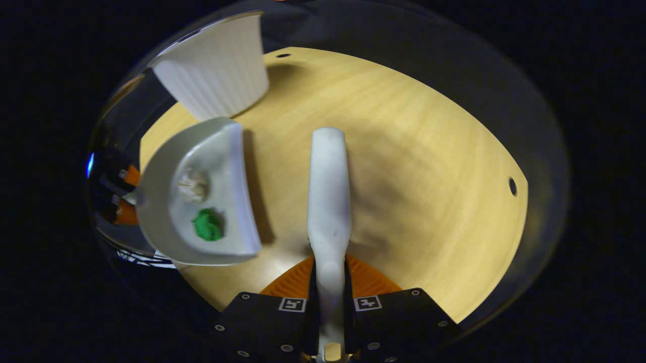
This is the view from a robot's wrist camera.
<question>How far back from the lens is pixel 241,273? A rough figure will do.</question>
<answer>6 inches</answer>
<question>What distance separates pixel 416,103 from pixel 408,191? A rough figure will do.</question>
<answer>8 inches</answer>
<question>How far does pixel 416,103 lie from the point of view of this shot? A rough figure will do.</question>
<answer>9 inches</answer>
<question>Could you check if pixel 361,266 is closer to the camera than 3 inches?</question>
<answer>No</answer>
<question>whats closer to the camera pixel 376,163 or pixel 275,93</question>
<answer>Pixel 376,163</answer>
